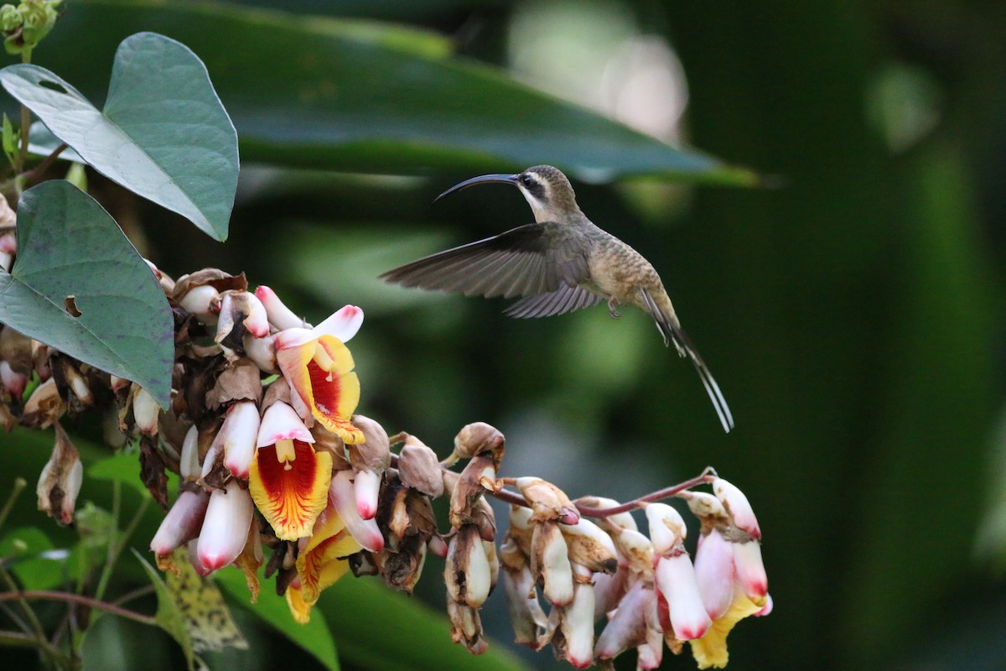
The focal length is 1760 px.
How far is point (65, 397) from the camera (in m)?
0.61
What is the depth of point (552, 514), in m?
0.61
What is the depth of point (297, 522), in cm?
58.3
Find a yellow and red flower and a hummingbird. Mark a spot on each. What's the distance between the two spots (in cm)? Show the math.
Yellow and red flower: pixel (288, 474), depth ≈ 59.4 cm
Hummingbird: pixel (555, 267), depth ≈ 71.8 cm
Difference across the image ≈ 12.0 cm
Depth difference = 71.8 − 59.4 = 12.4 cm
Straight-line distance = √(difference across the image² + depth difference²) = √(12.0² + 12.4²) = 17.3 cm
